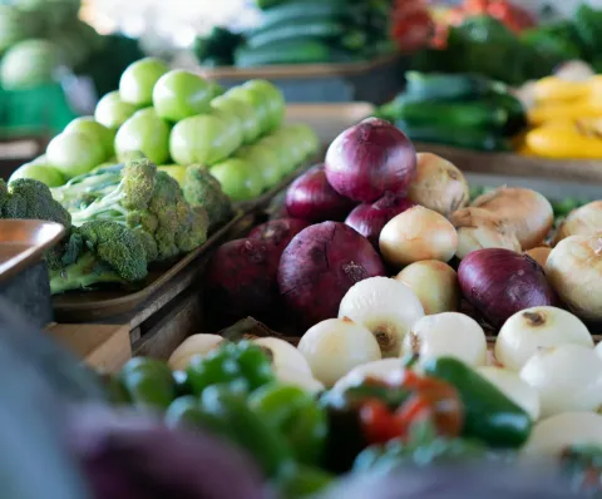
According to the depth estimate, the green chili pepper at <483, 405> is 27 inches from the camera.
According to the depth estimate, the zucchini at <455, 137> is 66 inches from the camera.
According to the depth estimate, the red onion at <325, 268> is 39 inches from the camera.
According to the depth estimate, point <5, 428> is 22 inches from the camera.
